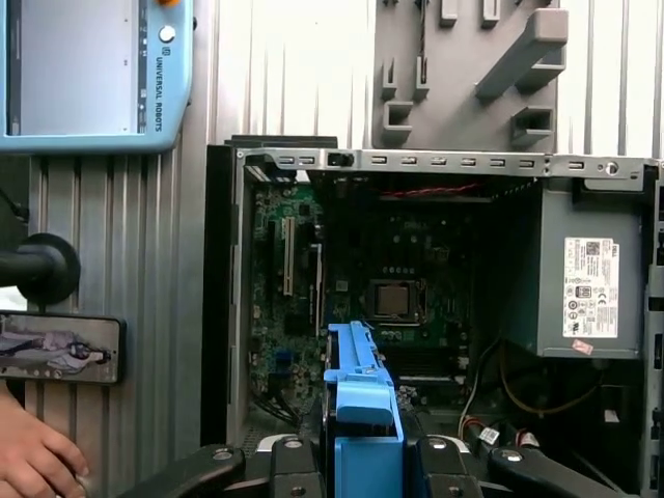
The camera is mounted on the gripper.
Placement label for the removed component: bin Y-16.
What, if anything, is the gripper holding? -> The gripper appears to be holding a blue plastic part.
Estimate the distance between the camera and the phone at column 60, row 348. [cm] -> 46.7 centimetres
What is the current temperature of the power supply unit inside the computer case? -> The temperature of the power supply unit cannot be determined from the photo.
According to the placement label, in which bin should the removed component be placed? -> The removed component should be placed in bin Y-16.
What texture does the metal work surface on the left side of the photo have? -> Parallel straight grooves
